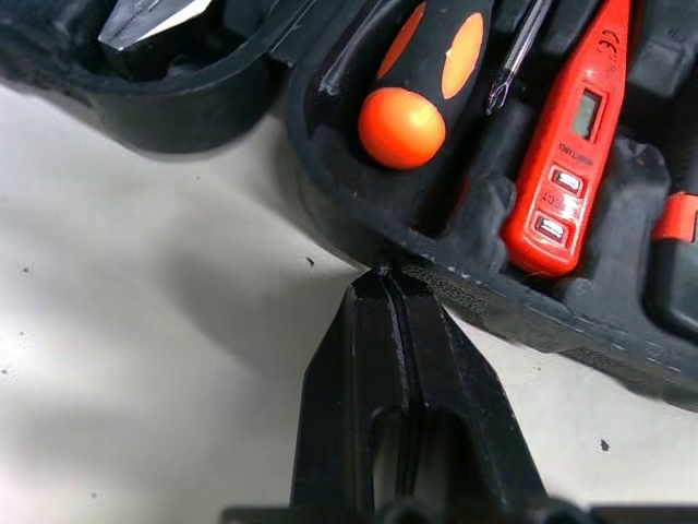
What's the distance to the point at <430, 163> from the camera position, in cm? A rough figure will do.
11cm.
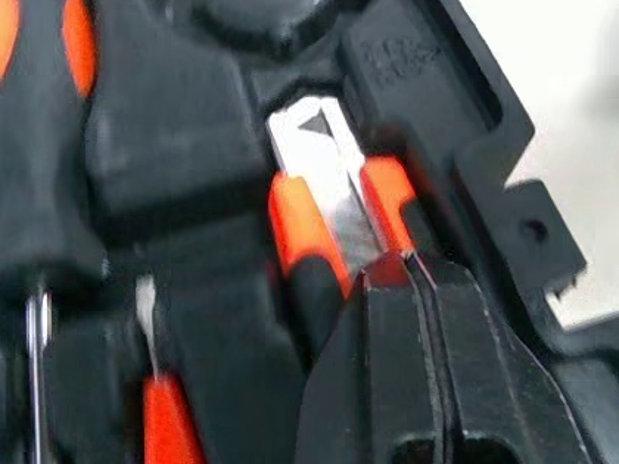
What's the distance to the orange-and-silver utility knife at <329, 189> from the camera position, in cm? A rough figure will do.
11cm.
